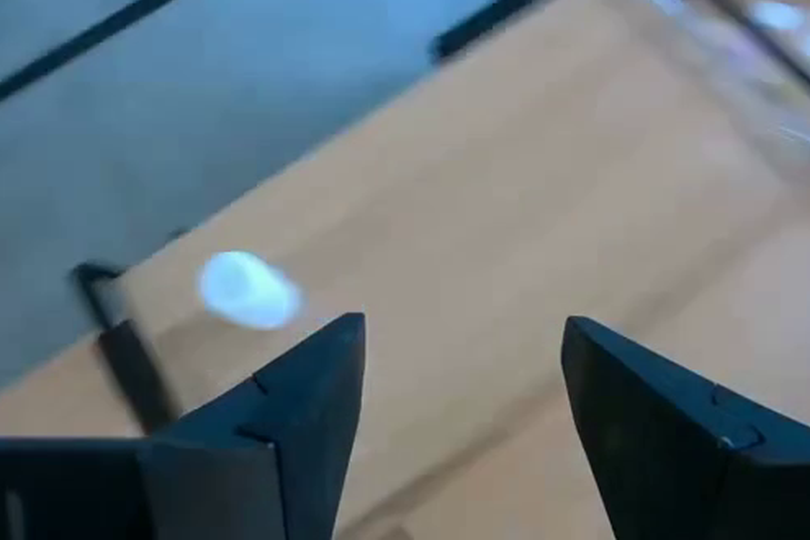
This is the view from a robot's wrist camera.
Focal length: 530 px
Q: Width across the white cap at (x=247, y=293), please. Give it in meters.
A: 0.034m
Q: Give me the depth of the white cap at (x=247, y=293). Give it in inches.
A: 10.3in
